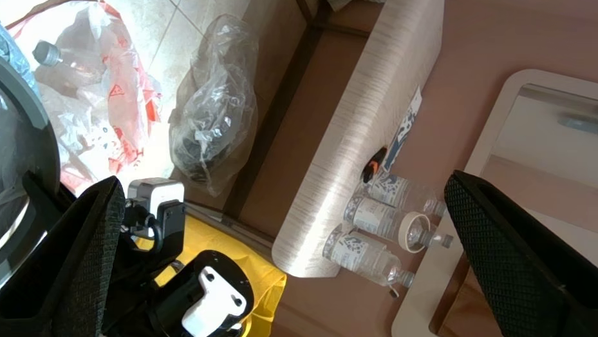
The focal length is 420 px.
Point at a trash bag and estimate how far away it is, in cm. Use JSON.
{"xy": [212, 133], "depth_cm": 84.3}
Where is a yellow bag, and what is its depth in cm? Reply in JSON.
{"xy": [203, 237], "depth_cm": 86.7}
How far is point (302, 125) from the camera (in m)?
1.211
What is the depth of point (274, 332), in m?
1.127
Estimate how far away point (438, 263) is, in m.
0.975
